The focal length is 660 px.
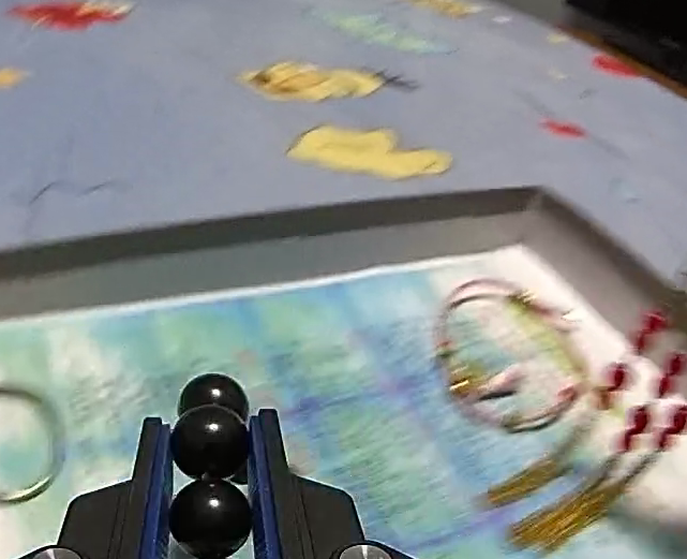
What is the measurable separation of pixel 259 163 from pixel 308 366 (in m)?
0.17

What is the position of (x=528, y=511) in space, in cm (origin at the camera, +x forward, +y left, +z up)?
(20.4, -6.4, -7.5)

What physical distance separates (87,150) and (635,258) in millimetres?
293

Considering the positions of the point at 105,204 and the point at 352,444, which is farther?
the point at 105,204

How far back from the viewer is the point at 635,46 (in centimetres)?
151.4

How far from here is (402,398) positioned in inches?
9.29

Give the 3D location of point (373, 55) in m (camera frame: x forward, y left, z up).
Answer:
(0.627, -0.035, 0.219)

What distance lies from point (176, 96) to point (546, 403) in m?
0.33

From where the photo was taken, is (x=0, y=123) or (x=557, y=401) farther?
(x=0, y=123)

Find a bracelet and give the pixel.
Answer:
[211,512]

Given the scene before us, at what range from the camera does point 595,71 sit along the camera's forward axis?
0.79 m

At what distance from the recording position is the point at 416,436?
8.76 inches

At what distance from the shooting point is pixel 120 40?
535mm

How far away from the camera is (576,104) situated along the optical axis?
2.066 feet

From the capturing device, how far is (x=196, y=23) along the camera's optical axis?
623mm

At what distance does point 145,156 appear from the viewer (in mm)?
353

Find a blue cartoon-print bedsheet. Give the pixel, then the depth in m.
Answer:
(21, 147), 0.340 m

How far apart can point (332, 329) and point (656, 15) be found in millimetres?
1574

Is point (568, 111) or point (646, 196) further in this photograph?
point (568, 111)
